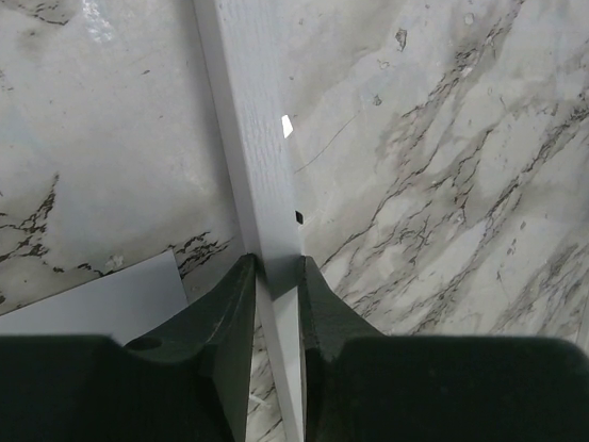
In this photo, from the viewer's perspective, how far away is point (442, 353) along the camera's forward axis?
0.033 m

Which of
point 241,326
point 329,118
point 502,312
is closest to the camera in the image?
point 241,326

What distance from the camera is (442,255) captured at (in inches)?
8.91

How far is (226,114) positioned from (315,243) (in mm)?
68

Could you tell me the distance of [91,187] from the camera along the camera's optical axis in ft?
0.384

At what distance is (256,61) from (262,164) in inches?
1.26

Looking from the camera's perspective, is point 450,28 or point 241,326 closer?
point 241,326

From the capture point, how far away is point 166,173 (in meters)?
0.128

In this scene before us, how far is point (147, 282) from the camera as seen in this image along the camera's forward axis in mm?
136

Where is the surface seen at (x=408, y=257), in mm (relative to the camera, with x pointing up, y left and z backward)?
(-18, -57, -209)

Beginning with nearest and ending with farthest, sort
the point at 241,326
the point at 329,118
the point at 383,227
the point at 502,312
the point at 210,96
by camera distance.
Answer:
the point at 241,326 → the point at 210,96 → the point at 329,118 → the point at 383,227 → the point at 502,312

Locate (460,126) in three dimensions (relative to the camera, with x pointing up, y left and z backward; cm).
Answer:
(4.5, -8.0, -19.8)

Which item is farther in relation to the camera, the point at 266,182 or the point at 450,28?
the point at 450,28

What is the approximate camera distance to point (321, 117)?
0.152m

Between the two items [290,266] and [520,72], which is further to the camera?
[520,72]

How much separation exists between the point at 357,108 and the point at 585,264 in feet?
1.002

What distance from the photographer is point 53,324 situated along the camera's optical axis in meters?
0.124

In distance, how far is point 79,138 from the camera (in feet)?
0.365

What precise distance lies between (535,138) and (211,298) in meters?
0.222

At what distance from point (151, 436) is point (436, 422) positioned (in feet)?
0.124

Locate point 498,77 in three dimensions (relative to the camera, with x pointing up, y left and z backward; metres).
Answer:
(0.071, -0.101, -0.203)

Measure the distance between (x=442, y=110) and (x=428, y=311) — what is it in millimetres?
114

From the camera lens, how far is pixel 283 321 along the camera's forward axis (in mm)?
163
